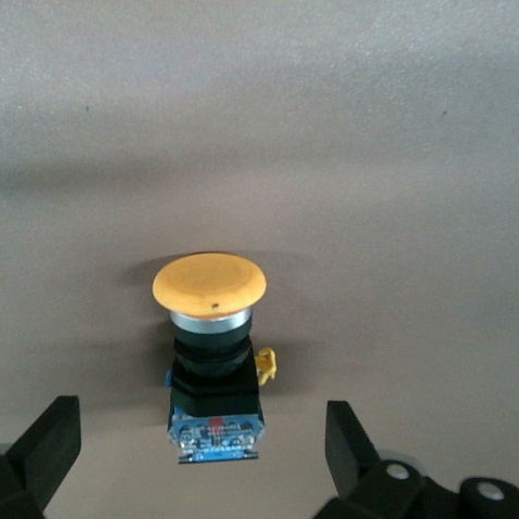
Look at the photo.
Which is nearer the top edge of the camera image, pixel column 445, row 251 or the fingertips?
Pixel column 445, row 251.
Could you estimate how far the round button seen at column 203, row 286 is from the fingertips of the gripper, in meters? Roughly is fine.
About 0.06m.
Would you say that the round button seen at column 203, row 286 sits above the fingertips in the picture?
Yes.
